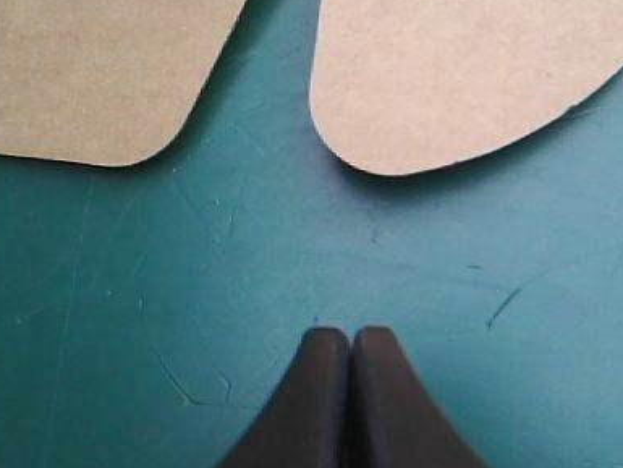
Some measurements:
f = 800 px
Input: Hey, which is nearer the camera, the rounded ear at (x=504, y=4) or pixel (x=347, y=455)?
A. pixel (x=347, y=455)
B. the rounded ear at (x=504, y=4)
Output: A.
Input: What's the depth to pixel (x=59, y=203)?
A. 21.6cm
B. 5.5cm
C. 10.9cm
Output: A.
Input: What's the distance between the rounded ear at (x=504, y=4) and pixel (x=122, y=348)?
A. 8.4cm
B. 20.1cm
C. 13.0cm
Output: C.
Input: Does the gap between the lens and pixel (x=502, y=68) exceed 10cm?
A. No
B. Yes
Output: B.
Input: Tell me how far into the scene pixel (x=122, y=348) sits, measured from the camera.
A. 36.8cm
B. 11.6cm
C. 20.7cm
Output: C.
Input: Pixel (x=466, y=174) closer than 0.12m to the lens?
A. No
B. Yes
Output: A.
